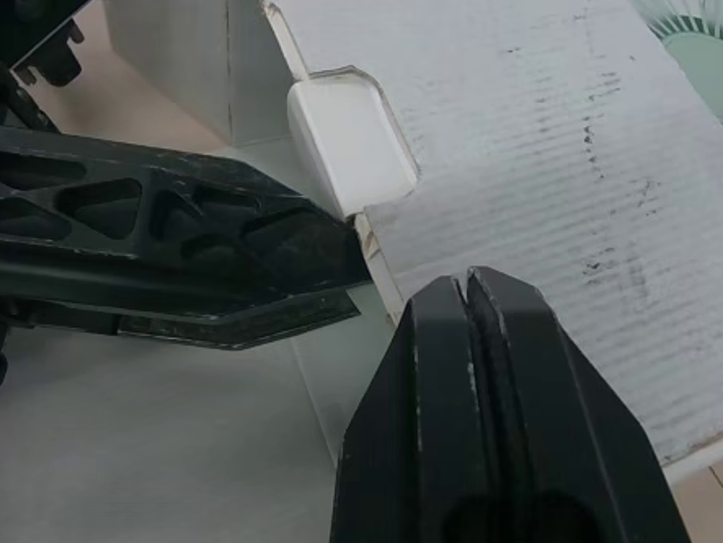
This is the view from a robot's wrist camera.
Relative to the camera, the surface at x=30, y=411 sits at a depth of 6.3 in.
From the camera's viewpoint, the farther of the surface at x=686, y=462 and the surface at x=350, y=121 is the surface at x=350, y=121.
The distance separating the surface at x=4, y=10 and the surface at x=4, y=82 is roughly 0.8 in.
